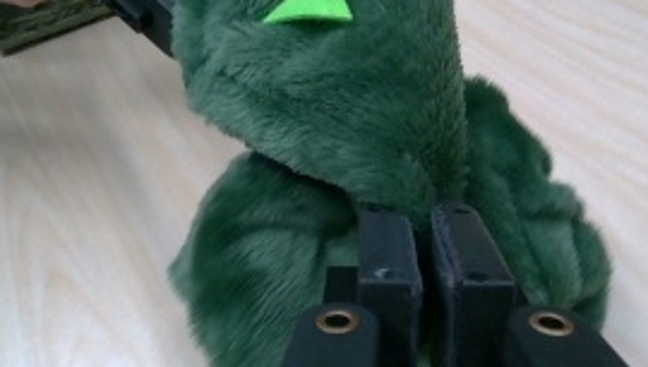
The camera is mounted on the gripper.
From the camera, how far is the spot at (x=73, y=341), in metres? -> 0.204 m
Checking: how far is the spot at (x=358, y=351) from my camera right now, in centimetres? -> 6.2 cm
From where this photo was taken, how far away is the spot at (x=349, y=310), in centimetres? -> 7.0 cm
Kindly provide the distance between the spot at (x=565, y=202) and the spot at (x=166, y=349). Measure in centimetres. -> 14.8 cm
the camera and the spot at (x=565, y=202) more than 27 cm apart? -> no
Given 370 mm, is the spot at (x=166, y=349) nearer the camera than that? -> yes
